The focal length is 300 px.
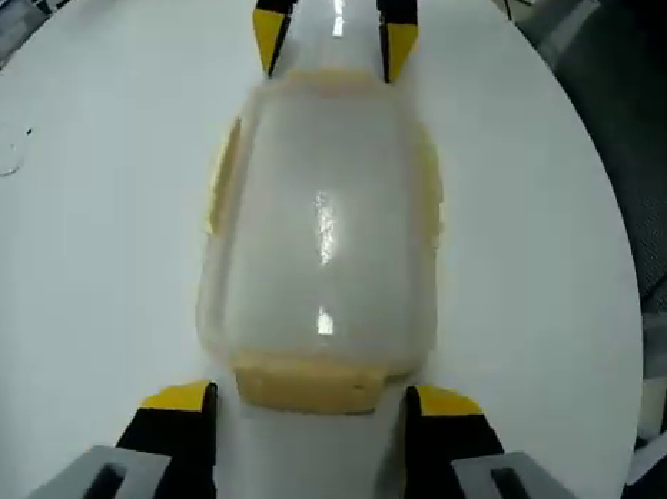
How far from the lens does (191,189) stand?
160 mm

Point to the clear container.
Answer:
(322, 233)

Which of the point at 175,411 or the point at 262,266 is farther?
the point at 262,266

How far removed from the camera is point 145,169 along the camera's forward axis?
0.17 m

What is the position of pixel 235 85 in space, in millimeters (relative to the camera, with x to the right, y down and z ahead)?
(-71, -122, 192)

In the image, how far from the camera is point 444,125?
0.593ft

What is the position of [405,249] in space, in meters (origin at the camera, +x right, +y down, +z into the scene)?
(0.036, 0.000, 0.149)

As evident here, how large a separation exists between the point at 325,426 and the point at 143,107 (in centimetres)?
25.1

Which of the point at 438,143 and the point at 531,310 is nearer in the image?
the point at 531,310

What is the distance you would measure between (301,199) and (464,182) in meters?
0.10

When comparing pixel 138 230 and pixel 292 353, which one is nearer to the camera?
pixel 292 353

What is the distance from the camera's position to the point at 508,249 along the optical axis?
0.15 metres

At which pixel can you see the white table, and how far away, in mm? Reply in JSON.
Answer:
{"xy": [62, 250], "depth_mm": 145}

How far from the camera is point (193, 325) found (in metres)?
0.13

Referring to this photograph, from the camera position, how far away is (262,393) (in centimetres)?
11.0

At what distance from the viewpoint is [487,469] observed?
0.159ft

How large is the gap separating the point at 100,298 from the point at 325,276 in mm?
131

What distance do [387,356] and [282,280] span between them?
0.06 m

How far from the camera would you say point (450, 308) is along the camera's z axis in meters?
0.14
